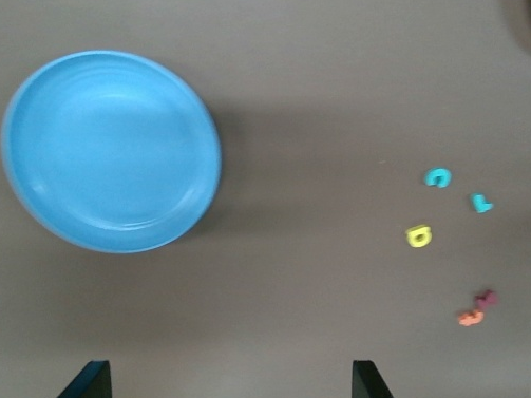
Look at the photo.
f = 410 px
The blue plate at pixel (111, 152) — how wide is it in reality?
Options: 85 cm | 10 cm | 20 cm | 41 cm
20 cm
